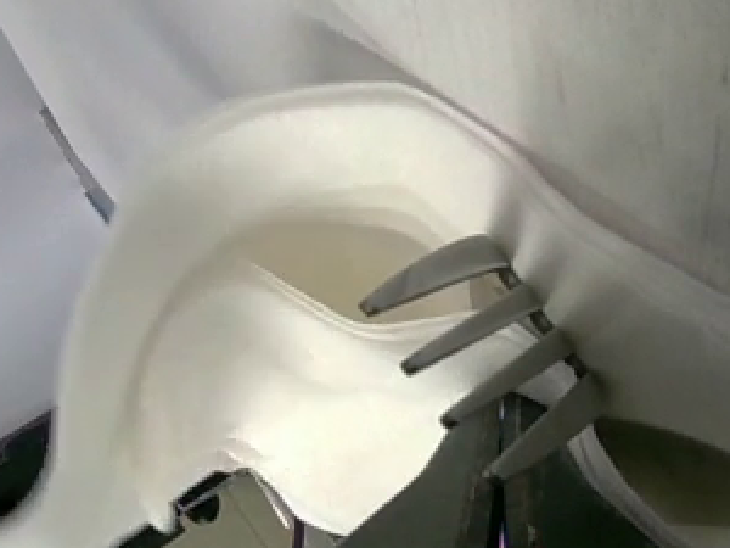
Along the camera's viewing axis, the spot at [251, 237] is 0.158 m out.
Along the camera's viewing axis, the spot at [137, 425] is 0.183 m out.
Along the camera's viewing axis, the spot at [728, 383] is 0.098 m out.
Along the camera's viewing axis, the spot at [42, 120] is 0.776 m out.
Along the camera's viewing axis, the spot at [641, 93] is 0.088 m out.
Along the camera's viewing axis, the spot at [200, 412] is 0.187 m out.
